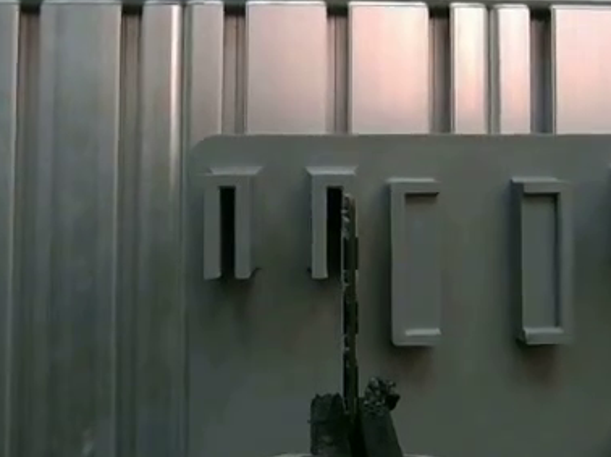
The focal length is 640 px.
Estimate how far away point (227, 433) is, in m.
0.235
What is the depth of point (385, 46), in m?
0.247
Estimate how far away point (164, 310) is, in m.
0.240
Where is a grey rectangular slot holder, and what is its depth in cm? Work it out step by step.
Pixel: (542, 204)
Edges: (541, 178), (544, 344)
Size in the image = sqrt((544 - 541)^2 + (344 - 178)^2) = 166 px
Actual size ≈ 5.9 cm
Distance from the camera = focal length * actual size / size in the image = 640 * 5.9 / 166 = 22.7 cm
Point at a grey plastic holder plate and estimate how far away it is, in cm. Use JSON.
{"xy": [521, 341], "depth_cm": 23.7}
